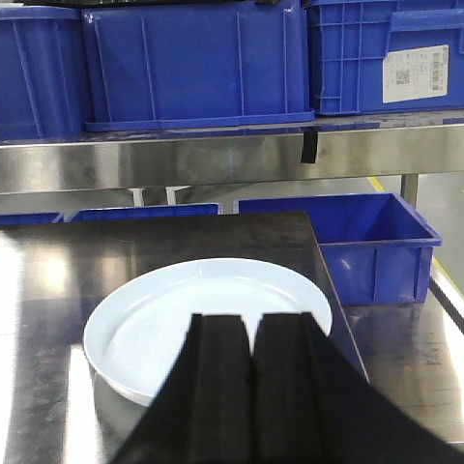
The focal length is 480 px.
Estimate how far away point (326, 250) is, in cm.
115.2
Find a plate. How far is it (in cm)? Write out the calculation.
Pixel: (134, 333)
Endpoints: (89, 361), (303, 277)
Span in pixels = √((303 − 89)² + (361 − 277)²) = 230 px
True span ≈ 18.5 cm
Depth = focal length × true span ÷ span in pixels = 480 × 18.5 ÷ 230 = 38.6 cm
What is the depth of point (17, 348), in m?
0.379
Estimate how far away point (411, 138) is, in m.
0.580
